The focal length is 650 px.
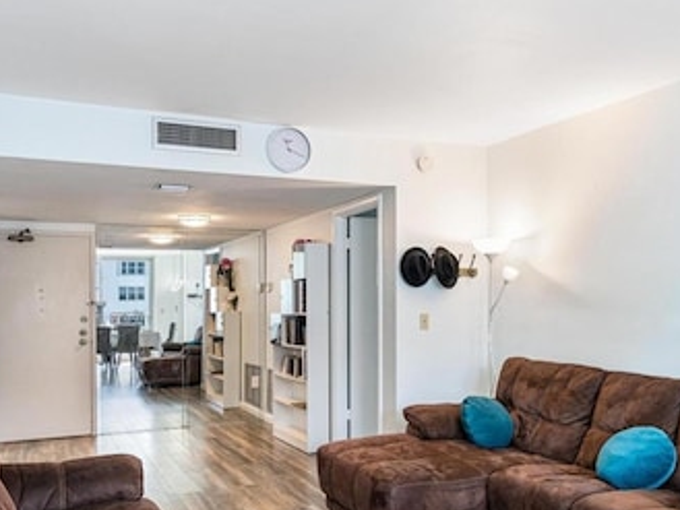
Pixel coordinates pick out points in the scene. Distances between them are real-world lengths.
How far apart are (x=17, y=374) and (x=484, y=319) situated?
14.9ft

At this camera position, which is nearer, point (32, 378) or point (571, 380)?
point (571, 380)

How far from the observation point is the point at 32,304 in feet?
21.1

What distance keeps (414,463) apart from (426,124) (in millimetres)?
2139

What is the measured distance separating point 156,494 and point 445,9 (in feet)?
11.6

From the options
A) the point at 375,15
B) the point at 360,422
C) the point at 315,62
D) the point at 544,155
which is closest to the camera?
the point at 375,15

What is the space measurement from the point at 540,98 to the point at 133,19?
220cm

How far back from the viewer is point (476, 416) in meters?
3.77

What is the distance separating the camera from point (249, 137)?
4.15 meters

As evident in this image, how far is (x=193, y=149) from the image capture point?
3988mm

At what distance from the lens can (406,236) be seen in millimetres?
4603

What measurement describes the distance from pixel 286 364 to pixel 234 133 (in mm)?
2910

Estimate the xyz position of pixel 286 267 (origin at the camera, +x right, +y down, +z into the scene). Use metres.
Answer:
(-0.55, 0.14, 6.67)

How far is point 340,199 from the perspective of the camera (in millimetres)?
5144

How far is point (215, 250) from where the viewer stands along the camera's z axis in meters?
9.46

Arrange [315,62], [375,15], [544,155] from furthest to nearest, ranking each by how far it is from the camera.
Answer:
[544,155], [315,62], [375,15]

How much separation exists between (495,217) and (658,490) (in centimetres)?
233

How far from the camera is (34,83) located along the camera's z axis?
340 cm

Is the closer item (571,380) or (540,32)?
(540,32)

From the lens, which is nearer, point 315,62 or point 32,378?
point 315,62

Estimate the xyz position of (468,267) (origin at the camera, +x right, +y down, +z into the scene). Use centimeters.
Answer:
(94, 10, 477)

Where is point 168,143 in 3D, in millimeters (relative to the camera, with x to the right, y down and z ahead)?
(-1014, -652, 3916)

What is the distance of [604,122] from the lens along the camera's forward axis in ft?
12.7
